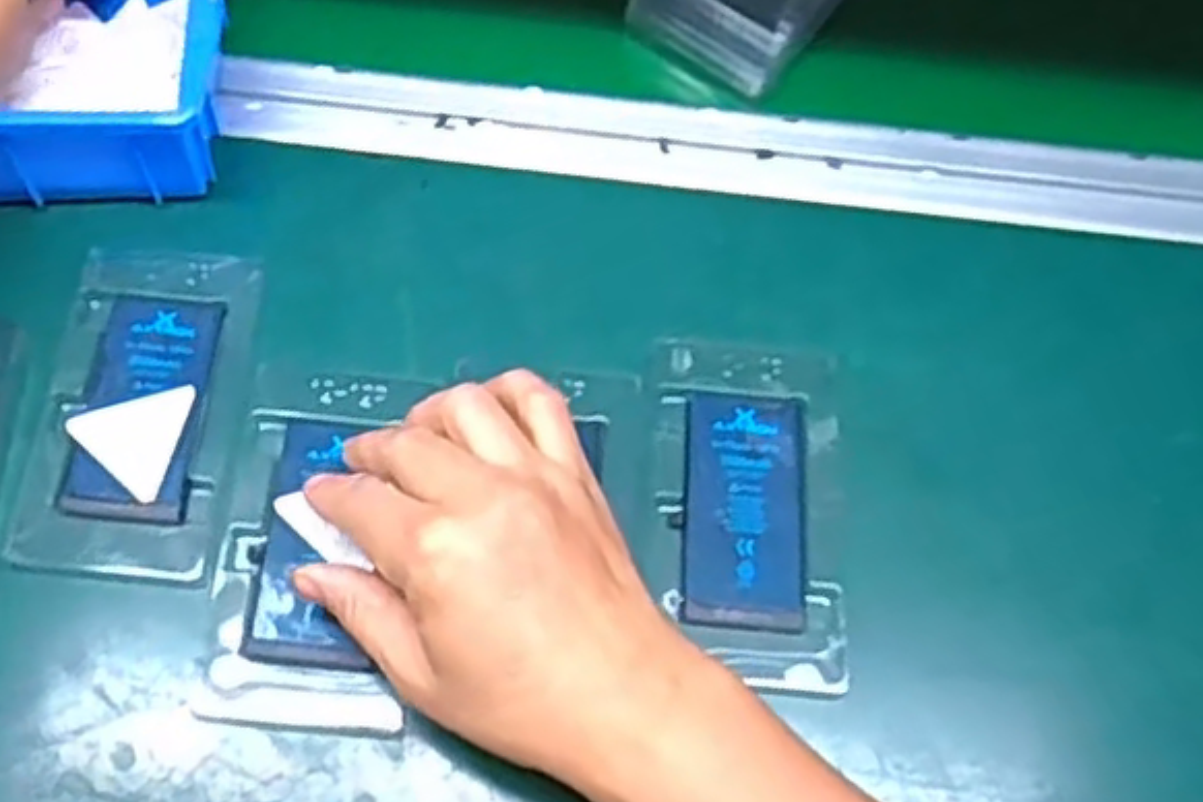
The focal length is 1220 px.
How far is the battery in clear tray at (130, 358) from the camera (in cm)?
46.0
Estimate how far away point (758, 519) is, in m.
0.448
